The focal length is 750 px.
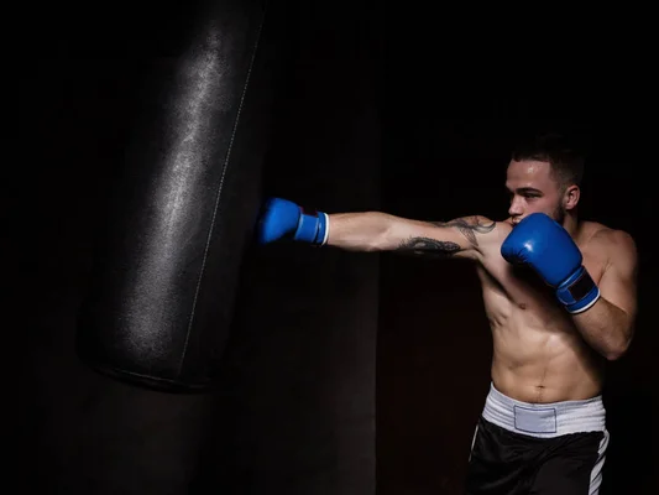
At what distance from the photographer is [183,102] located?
2016 millimetres

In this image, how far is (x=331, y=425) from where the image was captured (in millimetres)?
3863

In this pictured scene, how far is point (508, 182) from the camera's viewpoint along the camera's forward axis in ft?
8.79

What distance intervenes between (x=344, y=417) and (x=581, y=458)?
1.56 meters

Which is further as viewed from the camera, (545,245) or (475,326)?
(475,326)

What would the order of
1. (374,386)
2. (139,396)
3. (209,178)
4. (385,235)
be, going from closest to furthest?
1. (209,178)
2. (385,235)
3. (139,396)
4. (374,386)

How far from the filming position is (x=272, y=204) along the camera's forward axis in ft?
7.55

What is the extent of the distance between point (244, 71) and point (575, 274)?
1193 mm

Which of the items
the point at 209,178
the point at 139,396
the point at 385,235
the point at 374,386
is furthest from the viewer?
the point at 374,386

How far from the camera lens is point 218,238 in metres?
2.02

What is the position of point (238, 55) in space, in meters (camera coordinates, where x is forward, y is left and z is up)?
(2.02, 0.25, 0.52)

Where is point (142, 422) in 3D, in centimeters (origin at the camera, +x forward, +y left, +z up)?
(320, 80, -75)

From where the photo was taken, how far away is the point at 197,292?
200 cm

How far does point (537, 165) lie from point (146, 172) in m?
1.38

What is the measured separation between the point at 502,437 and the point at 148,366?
1409mm

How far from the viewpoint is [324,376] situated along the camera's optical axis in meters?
3.83

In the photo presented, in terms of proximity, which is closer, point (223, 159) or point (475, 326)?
point (223, 159)

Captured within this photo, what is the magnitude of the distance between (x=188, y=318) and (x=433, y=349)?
2066 mm

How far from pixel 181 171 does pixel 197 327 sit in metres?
0.42

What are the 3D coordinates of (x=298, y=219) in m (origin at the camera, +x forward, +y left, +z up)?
(2.37, 0.10, 0.09)

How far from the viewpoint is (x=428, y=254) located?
8.61ft

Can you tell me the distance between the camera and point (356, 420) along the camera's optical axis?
3.96 m

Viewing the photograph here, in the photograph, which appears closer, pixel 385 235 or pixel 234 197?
pixel 234 197
